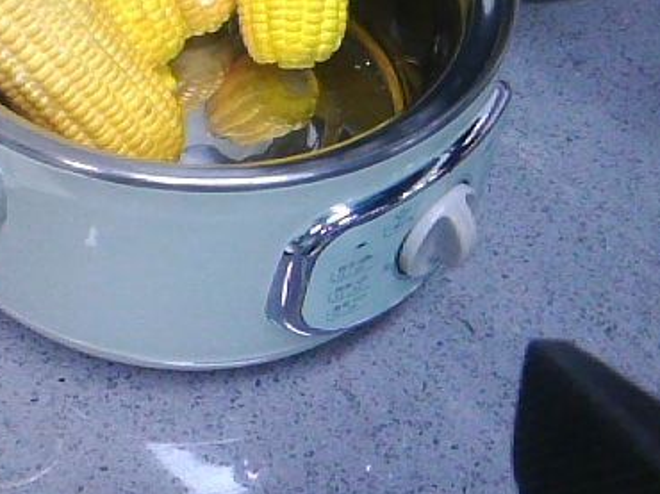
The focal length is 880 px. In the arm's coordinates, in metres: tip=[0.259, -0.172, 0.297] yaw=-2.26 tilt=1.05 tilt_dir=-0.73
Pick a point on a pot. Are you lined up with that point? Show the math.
Pot: at (157, 264)
Where the gripper would land, going straight down: below the image
Offset right in the image ≈ -0.014 m
Offset up in the image ≈ 0.106 m
Image right, in the arm's axes = (cos(yaw), sin(yaw)) = (cos(-2.26), sin(-2.26)) = (-0.636, -0.772)
Image up, in the arm's axes = (-sin(yaw), cos(yaw)) = (0.772, -0.636)
Move = offset right · image right + offset up · image up = -0.014 · (-0.636, -0.772) + 0.106 · (0.772, -0.636) = (0.091, -0.057) m
Target = tip + move = (0.259, -0.172) + (0.091, -0.057) = (0.350, -0.229) m
Length of the move = √(0.091² + (-0.057)²) = 0.107 m
Lined up (within 0.02 m)? 0.107 ≥ 0.02, so no
